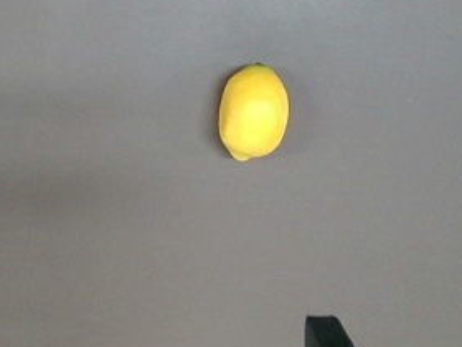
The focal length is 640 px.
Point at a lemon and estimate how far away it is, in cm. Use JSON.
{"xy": [254, 113], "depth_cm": 57.5}
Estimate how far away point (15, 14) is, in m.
0.618
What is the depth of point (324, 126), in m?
0.637
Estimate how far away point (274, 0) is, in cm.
62.1
